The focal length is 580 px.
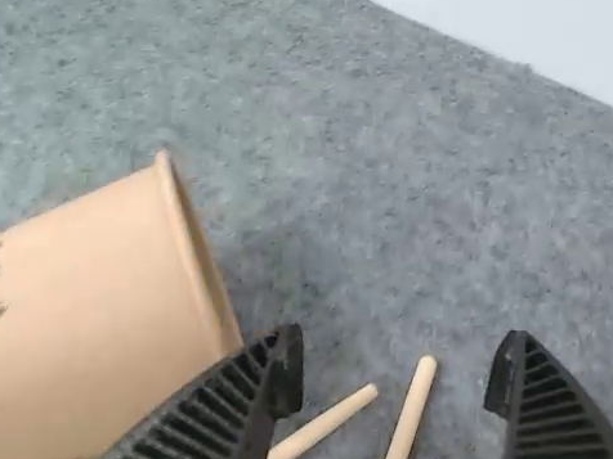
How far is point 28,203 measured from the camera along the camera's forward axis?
0.216m

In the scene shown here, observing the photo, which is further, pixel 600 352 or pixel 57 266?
pixel 600 352

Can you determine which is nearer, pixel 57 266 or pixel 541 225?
pixel 57 266

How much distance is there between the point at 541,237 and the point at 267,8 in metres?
0.174

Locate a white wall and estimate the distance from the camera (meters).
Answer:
(542, 4), 0.242 meters

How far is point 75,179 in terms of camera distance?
0.224m

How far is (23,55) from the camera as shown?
265mm

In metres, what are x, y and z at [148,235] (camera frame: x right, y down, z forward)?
(-0.033, 0.001, 0.124)

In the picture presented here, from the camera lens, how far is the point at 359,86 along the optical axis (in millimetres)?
259

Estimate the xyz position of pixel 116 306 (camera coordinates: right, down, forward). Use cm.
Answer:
(-3.8, 1.6, 12.0)

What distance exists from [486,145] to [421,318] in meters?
0.089

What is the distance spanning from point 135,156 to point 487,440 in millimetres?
163

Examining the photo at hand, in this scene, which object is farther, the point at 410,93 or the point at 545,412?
the point at 410,93

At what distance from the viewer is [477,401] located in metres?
0.174

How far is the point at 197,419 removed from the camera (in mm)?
101

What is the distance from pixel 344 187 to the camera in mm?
225

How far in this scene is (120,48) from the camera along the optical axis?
0.270 m

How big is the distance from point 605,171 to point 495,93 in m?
0.060
